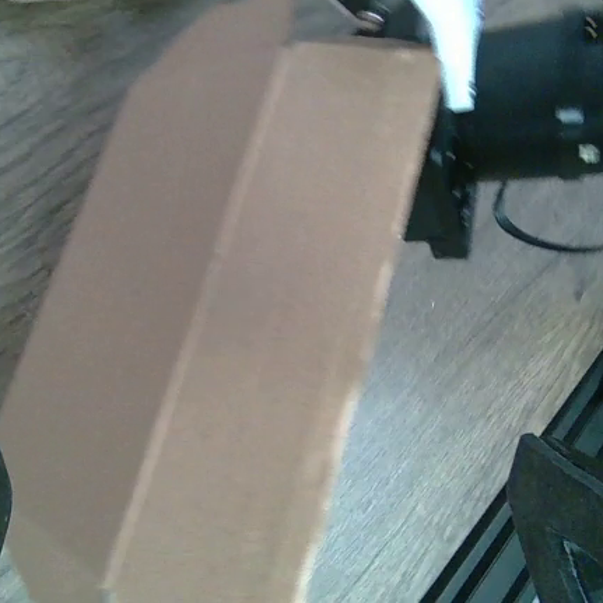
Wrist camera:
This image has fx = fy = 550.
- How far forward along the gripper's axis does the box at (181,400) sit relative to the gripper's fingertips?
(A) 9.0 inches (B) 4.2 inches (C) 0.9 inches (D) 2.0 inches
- D
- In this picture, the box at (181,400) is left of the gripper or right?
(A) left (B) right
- A
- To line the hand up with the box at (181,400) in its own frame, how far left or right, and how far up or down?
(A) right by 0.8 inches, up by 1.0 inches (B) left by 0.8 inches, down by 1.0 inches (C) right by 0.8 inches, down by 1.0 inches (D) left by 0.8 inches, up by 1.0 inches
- B
